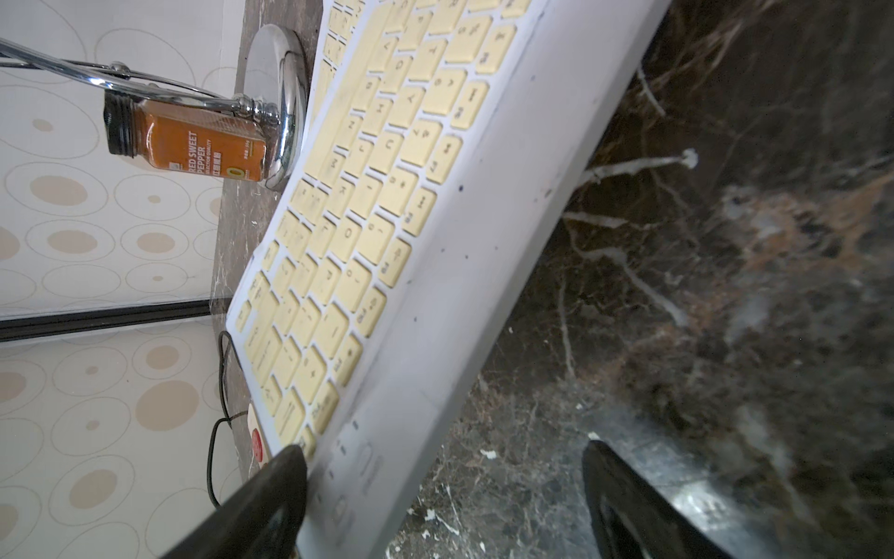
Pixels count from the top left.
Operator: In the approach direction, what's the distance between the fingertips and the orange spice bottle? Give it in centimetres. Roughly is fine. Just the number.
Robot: 21
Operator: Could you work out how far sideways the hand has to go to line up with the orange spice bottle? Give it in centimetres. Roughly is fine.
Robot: left by 22
